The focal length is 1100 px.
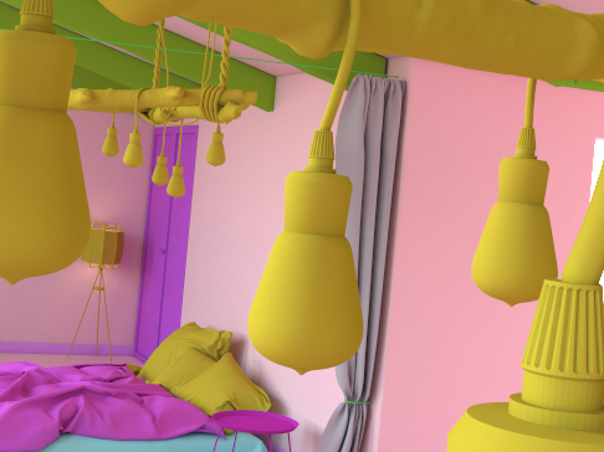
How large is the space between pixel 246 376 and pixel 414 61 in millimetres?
3042

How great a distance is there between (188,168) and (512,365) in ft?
15.9

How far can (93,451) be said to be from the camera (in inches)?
299

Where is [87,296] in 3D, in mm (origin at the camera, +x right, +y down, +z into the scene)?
(-2362, 771, 12163)

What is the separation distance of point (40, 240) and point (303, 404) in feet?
23.9

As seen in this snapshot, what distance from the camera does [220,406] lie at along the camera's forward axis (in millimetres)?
8175

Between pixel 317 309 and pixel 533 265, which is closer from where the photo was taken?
pixel 317 309

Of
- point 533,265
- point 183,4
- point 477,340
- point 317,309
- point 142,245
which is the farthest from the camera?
point 142,245

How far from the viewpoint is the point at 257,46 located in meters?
6.71

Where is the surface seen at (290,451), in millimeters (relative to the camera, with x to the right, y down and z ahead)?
(-82, 1556, 7663)

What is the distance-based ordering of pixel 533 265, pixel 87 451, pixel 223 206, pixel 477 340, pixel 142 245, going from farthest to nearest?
pixel 142 245 > pixel 223 206 > pixel 87 451 > pixel 477 340 > pixel 533 265

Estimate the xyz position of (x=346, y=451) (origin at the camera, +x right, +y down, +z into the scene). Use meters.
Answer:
(0.27, 1.40, 6.90)

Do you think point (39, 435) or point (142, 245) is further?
point (142, 245)

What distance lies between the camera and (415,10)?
40.2 inches

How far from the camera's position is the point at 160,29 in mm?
6633

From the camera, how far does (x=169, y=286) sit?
11340mm

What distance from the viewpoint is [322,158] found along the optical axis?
95 cm

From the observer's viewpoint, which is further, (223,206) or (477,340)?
(223,206)

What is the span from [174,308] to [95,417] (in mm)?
3434

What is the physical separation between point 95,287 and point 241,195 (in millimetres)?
3060

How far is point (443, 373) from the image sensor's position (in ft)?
22.9

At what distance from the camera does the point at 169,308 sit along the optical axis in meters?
11.3

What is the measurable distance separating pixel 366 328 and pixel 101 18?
3301 millimetres
